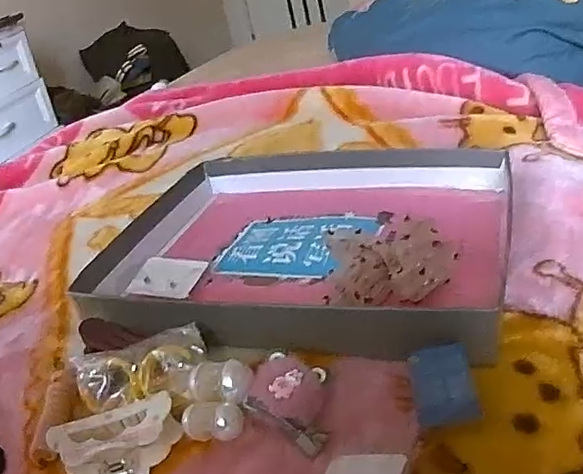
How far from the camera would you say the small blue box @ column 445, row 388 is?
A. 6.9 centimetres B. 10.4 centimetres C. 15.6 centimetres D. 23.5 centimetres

D.

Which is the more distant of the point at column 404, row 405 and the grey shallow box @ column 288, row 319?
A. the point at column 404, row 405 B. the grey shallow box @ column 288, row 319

B.

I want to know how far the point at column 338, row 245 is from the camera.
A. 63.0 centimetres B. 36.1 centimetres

B.

